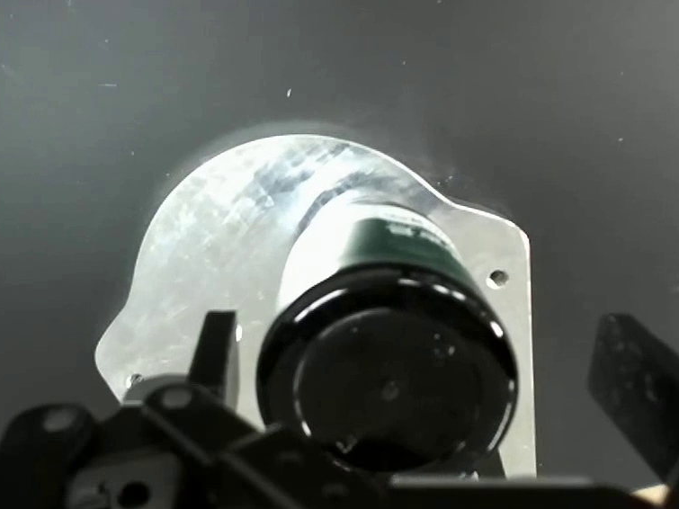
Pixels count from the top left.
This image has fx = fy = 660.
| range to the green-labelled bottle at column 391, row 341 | 14.9 centimetres |
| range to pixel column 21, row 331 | 29.7 centimetres |
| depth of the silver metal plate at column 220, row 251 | 26.6 centimetres |
